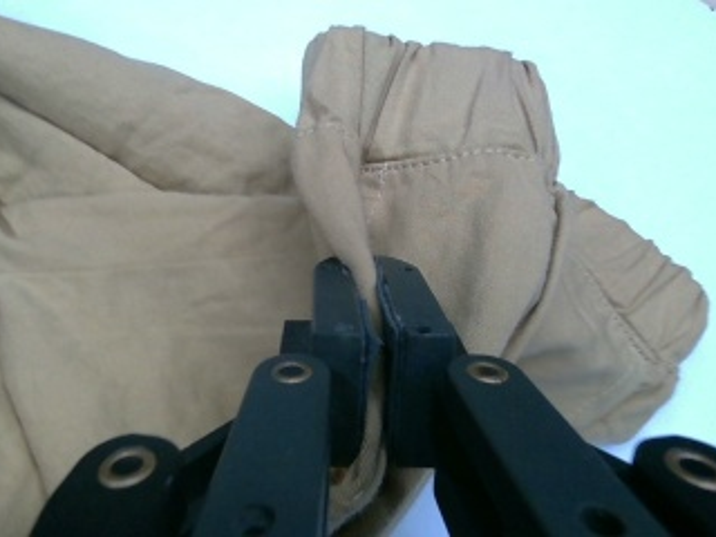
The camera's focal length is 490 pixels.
**What's the range from the camera to the point at (336, 95)?
A. 84mm
B. 50mm
C. 241mm
D. 143mm**
D.

**Tell me how far it is between the gathered waistband at (430, 135) and the point at (618, 377).
A. 389mm
B. 149mm
C. 241mm
D. 92mm**
D.

**Give me the depth of the gathered waistband at (430, 135).
A. 58mm
B. 150mm
C. 93mm
D. 240mm**
B.

**In terms of distance to the camera, which is greater: the point at (450, 401) or the point at (204, 394)?
A. the point at (450, 401)
B. the point at (204, 394)**
B.

**Q: distance between the point at (204, 394) and the point at (283, 477)?
A. 77mm
B. 484mm
C. 142mm
D. 263mm**
A.

**The point at (705, 338): how much farther than the point at (645, 350)?
A. 37mm
B. 78mm
C. 165mm**
A.

**Please report the distance between the lens and the point at (618, 377).
A. 84mm
B. 152mm**
B.

